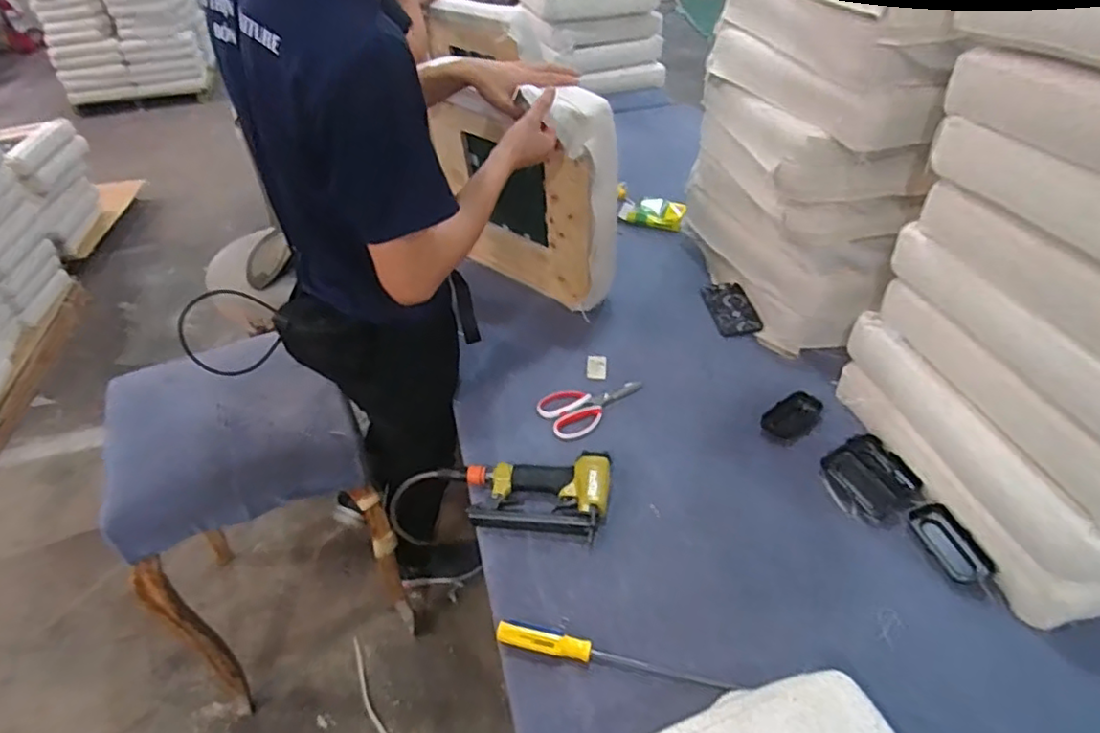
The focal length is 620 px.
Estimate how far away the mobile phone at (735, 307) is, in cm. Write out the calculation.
Opposite edges: (718, 284), (744, 336)
Real size across the view ≈ 12.0 cm
Size in pixels = √((744 − 718)² + (336 − 284)²) = 58 px
Depth = focal length × real size ÷ size in pixels = 620 × 12.0 ÷ 58 = 128.3 cm
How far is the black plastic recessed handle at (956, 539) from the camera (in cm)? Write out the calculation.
Opposite edges: (918, 507), (983, 582)
Real size across the view ≈ 13.3 cm
Size in pixels = √((983 − 918)² + (582 − 507)²) = 99 px
Depth = focal length × real size ÷ size in pixels = 620 × 13.3 ÷ 99 = 83.3 cm
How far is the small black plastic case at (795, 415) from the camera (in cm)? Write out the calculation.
Opposite edges: (770, 436), (816, 397)
Real size across the view ≈ 10.2 cm
Size in pixels = √((816 − 770)² + (436 − 397)²) = 60 px
Depth = focal length × real size ÷ size in pixels = 620 × 10.2 ÷ 60 = 105.4 cm
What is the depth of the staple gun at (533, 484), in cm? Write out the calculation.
Opposite edges: (466, 479), (611, 479)
Real size across the view ≈ 21.9 cm
Size in pixels = 611 − 466 = 145 px
Depth = focal length × real size ÷ size in pixels = 620 × 21.9 ÷ 145 = 93.6 cm
